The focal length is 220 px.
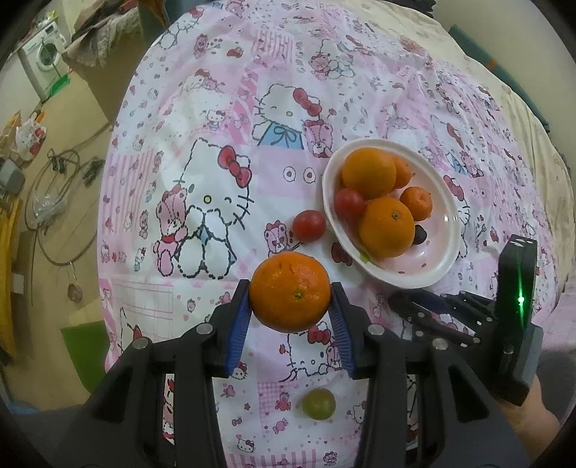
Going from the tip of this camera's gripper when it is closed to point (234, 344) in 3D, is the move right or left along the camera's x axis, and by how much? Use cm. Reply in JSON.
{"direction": "left", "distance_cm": 2.1}

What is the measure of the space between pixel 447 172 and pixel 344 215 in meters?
0.229

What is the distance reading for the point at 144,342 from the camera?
0.062 m

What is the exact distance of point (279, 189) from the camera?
22.5 centimetres

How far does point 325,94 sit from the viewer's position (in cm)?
29.1

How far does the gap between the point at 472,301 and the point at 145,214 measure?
1.117 ft

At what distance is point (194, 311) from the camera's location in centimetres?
16.1

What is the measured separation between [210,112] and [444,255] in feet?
1.079

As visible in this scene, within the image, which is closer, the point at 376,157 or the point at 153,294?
the point at 153,294

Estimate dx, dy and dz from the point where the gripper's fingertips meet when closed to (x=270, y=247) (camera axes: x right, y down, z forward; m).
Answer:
(-0.018, -0.019, 0.076)

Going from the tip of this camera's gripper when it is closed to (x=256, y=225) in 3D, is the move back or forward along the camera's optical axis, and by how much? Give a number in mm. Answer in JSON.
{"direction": "forward", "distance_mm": 74}

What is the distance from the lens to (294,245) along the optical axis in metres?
0.215

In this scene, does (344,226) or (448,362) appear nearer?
(448,362)

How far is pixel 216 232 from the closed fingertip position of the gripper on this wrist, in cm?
8.9

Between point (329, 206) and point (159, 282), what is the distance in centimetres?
17.7

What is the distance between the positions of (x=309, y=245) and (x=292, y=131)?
0.139 metres

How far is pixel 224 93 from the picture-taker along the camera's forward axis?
0.795 ft

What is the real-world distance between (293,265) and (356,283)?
13.3cm

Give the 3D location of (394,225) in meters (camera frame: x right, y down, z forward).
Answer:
(0.098, -0.006, 0.192)

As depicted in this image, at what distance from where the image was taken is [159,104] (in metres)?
0.233

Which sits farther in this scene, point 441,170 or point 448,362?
point 441,170

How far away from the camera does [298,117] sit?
26.0 cm

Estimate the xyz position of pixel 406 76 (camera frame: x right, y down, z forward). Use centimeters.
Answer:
(26.7, -35.2, 36.0)

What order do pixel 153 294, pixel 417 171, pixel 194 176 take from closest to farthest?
1. pixel 153 294
2. pixel 194 176
3. pixel 417 171

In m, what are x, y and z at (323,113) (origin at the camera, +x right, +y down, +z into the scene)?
(0.048, -0.163, 0.274)

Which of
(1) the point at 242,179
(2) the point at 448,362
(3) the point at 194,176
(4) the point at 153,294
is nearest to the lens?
(2) the point at 448,362

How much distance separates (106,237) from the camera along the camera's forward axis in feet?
0.654
